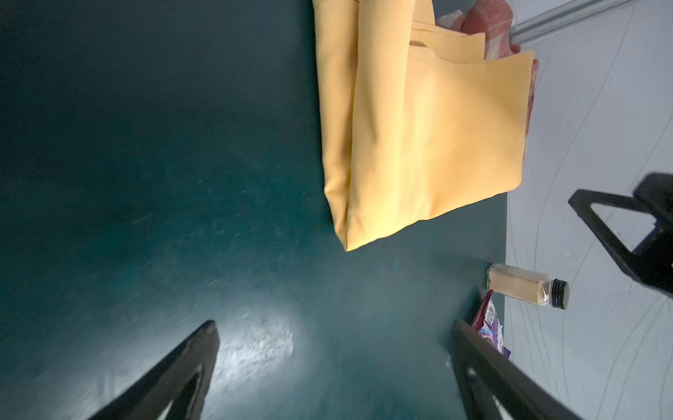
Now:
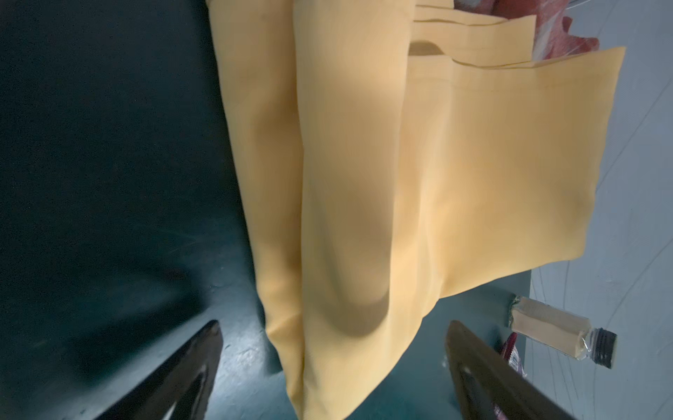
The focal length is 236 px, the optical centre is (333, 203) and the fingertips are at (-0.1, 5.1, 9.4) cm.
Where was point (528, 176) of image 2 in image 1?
[484, 131]
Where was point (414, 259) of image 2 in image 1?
[411, 169]
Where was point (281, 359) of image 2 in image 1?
[334, 211]
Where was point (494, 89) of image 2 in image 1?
[461, 76]
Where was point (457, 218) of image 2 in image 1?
[439, 156]
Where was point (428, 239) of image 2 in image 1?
[420, 167]
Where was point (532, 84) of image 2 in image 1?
[483, 73]
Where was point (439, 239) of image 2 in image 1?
[428, 172]
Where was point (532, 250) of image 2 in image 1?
[490, 181]
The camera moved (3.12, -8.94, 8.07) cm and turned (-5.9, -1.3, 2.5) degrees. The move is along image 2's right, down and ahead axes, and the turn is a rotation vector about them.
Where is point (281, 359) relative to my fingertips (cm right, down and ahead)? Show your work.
Match in image 1: (334, 211)
Lens distortion: small
With the camera's turn undone = (334, 211) rotated by (5.9, 1.3, -2.5) degrees = (339, 187)
Disparity in y = 187 - 359 = -172 px
Pixels from centre = 187 - 203 = -16 px
Depth = (focal length · move down - pixels from centre · move ahead) / disparity = (236 · (-8.94) - (-16) · 8.07) / (-172) = (-2109.84 - (-129.12)) / (-172) = -1980.72 / (-172) = 11.5 cm
Right of the camera ≈ -2.5 cm
Down from the camera ≈ 7.1 cm
From the fingertips = (right, down, depth) - fingertips = (-2.5, 7.1, 11.5) - (-0.1, 5.1, 9.4) = (-2.4, 2.0, 2.1) cm
Between the fingers? no
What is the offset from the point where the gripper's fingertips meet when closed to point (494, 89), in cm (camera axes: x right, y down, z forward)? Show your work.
Match in image 1: (461, 76)
Lens distortion: small, but non-square pixels can throw off triangulation
Depth ≈ 15.7 cm
Right of the camera ≈ 10.7 cm
Down from the camera ≈ -7.1 cm
From the fingertips = (right, down, depth) - fingertips = (10.7, -7.1, 15.7) - (-0.1, 5.1, 9.4) = (10.8, -12.2, 6.3) cm
Between the fingers? no
